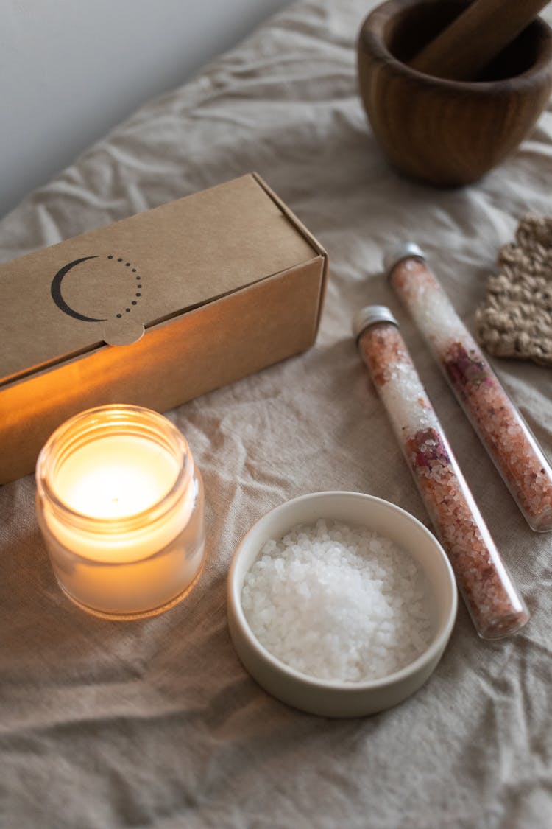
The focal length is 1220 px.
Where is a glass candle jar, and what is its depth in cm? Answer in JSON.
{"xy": [121, 511], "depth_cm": 46.0}
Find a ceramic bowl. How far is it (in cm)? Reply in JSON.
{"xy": [341, 690], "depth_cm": 42.0}
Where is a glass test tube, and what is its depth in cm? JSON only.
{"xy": [440, 479], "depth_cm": 49.1}
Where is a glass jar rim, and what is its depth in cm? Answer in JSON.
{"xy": [113, 426], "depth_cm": 46.6}
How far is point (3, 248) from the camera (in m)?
0.58
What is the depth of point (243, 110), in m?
0.65
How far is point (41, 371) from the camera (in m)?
0.47
